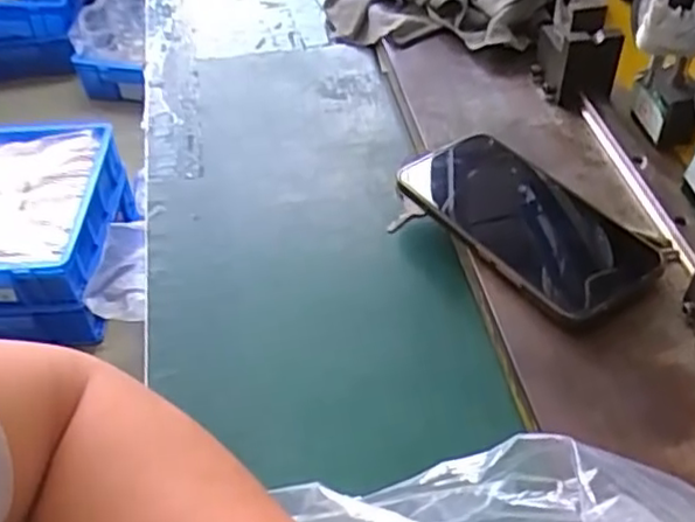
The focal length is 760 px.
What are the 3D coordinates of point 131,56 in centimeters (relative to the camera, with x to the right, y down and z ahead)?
(-54.7, -51.6, 200.3)

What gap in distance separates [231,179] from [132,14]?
5.458 ft

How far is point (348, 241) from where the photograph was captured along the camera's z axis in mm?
493

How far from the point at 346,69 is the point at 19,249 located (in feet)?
3.092

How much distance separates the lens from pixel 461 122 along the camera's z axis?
52.6cm

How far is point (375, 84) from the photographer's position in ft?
2.015

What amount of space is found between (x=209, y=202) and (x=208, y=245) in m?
0.042

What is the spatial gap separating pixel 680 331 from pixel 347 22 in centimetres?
40.1

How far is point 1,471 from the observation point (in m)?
0.270

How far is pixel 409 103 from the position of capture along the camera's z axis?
543 millimetres

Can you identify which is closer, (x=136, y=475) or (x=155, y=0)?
(x=136, y=475)

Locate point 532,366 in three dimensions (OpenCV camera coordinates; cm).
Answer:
(9.5, 5.4, 38.5)

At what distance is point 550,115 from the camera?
539 millimetres

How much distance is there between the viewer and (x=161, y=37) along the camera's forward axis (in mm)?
685

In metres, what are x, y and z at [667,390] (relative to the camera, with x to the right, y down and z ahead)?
(0.160, 0.065, 0.368)

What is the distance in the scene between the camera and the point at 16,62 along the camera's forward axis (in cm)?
224.4

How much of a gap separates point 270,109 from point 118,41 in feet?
5.233

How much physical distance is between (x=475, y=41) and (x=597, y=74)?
4.32 inches

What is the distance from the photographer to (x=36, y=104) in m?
2.140

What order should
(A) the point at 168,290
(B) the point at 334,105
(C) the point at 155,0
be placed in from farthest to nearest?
(C) the point at 155,0, (B) the point at 334,105, (A) the point at 168,290

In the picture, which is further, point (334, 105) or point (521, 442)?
point (334, 105)

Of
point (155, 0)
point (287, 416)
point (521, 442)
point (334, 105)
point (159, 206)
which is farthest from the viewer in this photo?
point (155, 0)

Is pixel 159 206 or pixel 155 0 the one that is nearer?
pixel 159 206
